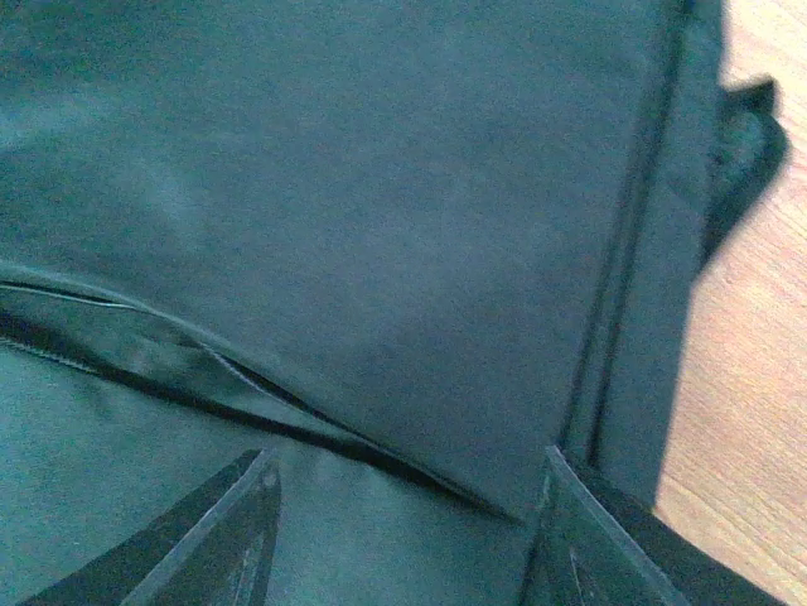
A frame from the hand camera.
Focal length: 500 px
Compute the lateral displacement of the bag near column 351, row 264 from the center of the fingertips. In mm, please. Roughly is fine. -> 24 millimetres left
how far in front of the tool tip is the bag near column 351, row 264, along the approach
In mm, please. Roughly is fine. -> ~108 millimetres
